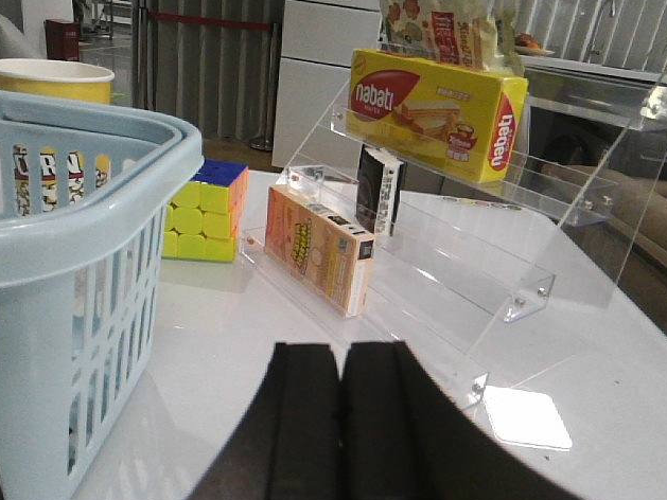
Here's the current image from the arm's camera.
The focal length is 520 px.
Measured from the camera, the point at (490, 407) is 414 mm away.
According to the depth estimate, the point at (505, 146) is 458 mm from the camera.
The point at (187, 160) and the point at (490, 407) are 294 mm apart.
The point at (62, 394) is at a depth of 239 mm.
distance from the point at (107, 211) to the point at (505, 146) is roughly 357 mm
